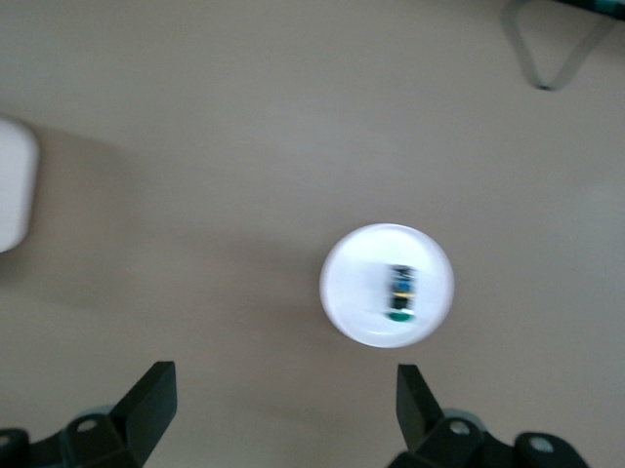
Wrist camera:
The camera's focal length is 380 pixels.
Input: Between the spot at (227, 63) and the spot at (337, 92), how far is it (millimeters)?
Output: ~161 millimeters
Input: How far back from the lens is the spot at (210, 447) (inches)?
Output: Roughly 23 inches from the viewpoint.
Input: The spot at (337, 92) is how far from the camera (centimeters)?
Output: Roughly 54 centimeters.
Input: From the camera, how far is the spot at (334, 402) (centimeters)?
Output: 59 centimeters.
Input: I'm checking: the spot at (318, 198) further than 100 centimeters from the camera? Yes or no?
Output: No.
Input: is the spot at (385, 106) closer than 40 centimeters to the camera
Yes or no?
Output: No.
